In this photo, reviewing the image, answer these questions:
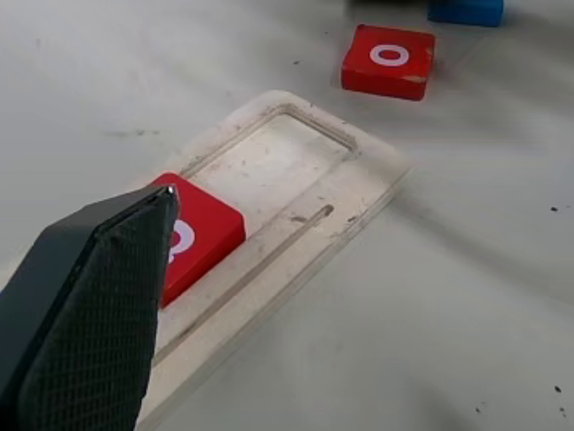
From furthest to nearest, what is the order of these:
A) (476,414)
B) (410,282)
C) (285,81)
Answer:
(285,81), (410,282), (476,414)

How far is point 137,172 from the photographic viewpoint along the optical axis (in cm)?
20.4

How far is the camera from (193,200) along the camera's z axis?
0.182 m

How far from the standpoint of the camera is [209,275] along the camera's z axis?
17.1 centimetres

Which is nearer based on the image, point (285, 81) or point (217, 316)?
point (217, 316)

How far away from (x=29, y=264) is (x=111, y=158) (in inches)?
5.43

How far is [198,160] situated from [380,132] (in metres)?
0.061

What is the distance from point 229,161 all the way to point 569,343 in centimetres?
11.2

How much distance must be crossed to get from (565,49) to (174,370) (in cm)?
19.3

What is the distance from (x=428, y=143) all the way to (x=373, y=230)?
0.043 metres

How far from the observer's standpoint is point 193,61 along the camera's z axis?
24.4cm

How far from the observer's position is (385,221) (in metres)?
0.187

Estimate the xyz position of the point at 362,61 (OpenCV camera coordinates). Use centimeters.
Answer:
(2.8, -5.6, 22.6)

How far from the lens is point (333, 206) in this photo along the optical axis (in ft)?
0.616

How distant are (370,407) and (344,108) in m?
0.111

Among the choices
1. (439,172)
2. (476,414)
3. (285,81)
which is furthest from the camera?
(285,81)

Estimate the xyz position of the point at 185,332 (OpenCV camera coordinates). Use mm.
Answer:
(-24, 28, 161)

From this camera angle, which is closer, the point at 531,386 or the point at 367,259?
the point at 531,386

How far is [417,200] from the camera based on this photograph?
0.192 m

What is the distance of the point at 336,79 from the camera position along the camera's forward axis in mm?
234

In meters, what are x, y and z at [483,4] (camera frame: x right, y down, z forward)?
(0.080, -0.087, 0.249)

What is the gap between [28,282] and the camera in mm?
73

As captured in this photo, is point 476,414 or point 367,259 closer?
point 476,414
